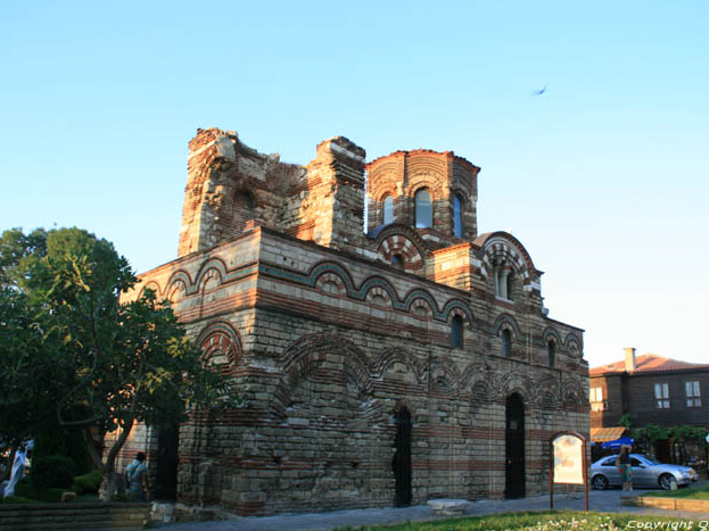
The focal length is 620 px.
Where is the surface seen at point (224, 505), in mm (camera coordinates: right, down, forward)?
(-2203, 4081, 10638)

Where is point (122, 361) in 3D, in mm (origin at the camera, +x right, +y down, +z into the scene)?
(-3578, 1473, 9674)

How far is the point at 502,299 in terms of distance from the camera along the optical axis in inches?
685

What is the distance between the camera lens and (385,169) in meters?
24.0

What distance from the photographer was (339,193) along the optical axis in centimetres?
1576

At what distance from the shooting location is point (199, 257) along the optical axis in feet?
43.6

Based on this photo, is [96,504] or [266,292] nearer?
[96,504]

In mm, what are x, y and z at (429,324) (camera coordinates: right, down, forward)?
(1762, 1386, 14592)

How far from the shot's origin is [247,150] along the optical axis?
58.4ft

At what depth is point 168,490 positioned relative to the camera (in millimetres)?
12301

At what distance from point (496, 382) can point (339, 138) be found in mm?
7500

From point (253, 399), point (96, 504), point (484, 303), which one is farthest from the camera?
point (484, 303)

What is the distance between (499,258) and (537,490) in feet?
21.0

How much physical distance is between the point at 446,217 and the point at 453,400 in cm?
943

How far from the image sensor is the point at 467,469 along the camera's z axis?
48.0 ft

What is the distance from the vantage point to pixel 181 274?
543 inches

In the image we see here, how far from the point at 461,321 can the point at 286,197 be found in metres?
6.40

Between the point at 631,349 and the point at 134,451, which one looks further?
the point at 631,349

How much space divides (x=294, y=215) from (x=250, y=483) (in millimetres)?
9194

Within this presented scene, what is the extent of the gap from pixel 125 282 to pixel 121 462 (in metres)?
5.63

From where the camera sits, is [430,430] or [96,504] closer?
[96,504]

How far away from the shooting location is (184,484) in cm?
1168

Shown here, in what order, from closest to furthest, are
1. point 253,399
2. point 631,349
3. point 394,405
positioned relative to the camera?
1. point 253,399
2. point 394,405
3. point 631,349
